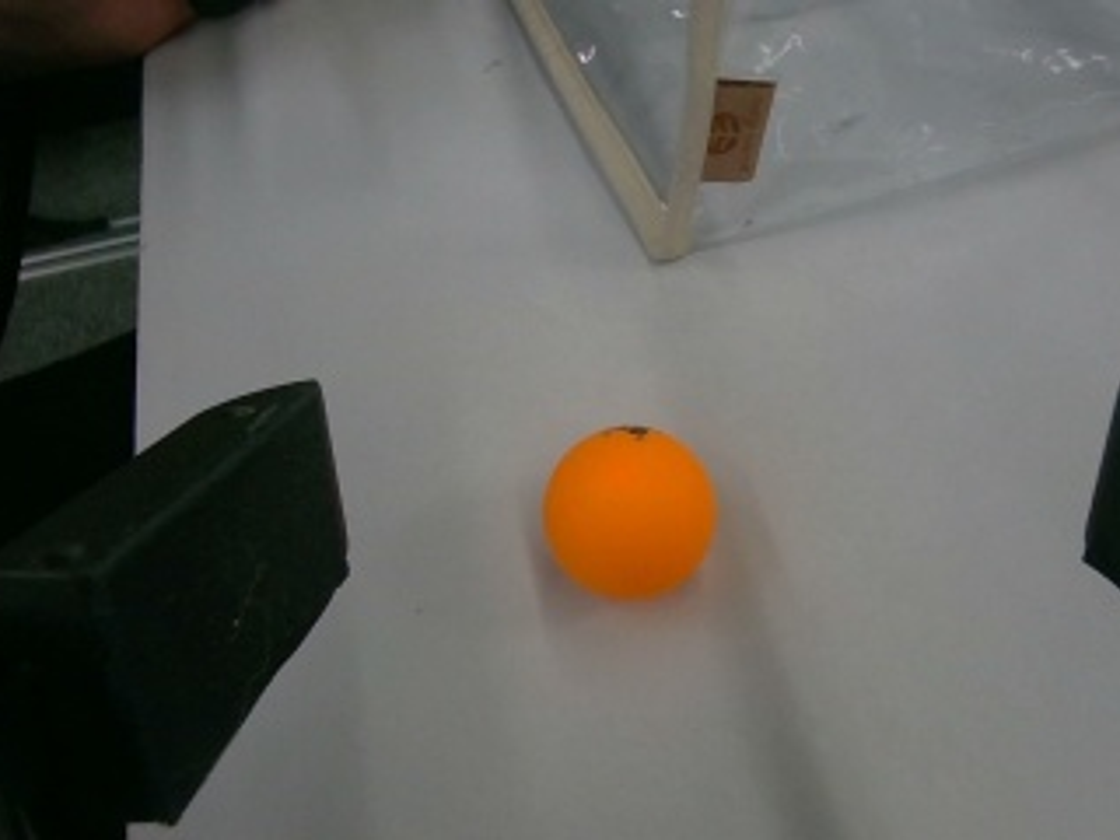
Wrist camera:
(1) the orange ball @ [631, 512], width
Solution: Looks like 3.9cm.
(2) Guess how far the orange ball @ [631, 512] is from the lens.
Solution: Around 16.6cm.
